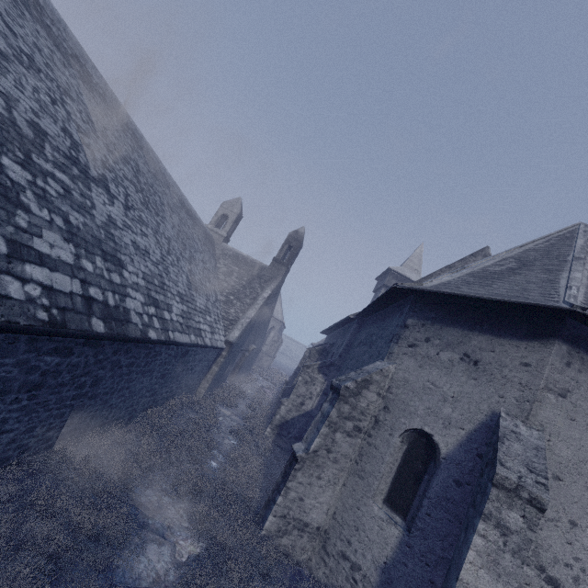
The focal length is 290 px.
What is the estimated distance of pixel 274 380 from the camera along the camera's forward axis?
3797cm

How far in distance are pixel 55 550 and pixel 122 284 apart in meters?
4.54

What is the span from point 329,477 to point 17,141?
29.6ft

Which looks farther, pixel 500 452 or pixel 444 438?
pixel 444 438

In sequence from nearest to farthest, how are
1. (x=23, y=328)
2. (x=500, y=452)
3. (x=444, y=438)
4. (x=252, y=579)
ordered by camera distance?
(x=23, y=328) < (x=500, y=452) < (x=252, y=579) < (x=444, y=438)

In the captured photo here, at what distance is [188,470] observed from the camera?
7.42 meters

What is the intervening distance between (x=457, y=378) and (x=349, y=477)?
355 centimetres

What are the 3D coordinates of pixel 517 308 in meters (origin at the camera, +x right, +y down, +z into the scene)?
(4.87, 0.31, 6.41)

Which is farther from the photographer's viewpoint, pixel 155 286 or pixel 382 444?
pixel 155 286

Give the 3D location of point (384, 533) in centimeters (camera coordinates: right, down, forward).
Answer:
(189, 499, 613)

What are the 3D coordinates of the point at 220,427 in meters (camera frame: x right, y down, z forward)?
(-3.13, 5.66, 12.45)

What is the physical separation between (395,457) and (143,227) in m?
9.31

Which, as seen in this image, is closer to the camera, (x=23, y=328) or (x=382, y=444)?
(x=23, y=328)

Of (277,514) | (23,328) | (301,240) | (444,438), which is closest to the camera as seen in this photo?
(23,328)

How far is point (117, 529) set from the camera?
191 inches

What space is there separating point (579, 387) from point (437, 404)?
251 cm

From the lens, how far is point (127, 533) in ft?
16.8

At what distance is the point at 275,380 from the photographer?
38.2 m

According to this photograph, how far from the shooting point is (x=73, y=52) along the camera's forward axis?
846 centimetres

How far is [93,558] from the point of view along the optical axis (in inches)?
164

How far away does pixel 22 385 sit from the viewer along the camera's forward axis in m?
4.41

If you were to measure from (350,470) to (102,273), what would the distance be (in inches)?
285

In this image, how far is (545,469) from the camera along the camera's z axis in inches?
184
